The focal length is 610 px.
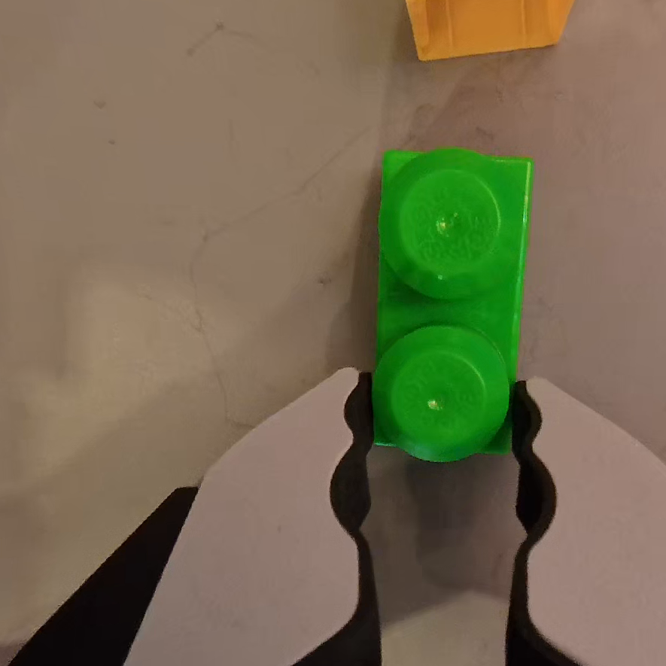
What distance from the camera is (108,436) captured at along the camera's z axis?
173mm

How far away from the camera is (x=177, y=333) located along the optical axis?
0.546 ft

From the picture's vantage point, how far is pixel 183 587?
0.257 ft

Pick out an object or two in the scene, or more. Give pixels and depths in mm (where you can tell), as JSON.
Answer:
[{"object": "green two-stud block", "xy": [448, 305]}, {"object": "grey table", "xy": [34, 86], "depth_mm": 169}]

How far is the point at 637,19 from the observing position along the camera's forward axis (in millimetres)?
135

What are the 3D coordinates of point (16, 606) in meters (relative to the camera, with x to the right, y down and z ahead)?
(-0.088, 0.081, 0.184)

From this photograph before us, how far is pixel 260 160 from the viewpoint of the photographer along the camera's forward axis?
0.158 metres

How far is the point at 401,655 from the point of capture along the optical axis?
0.521ft

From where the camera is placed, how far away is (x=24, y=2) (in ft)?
0.551

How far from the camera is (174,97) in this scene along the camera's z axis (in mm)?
161

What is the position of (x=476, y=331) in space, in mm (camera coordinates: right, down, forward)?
(30, 1, 119)
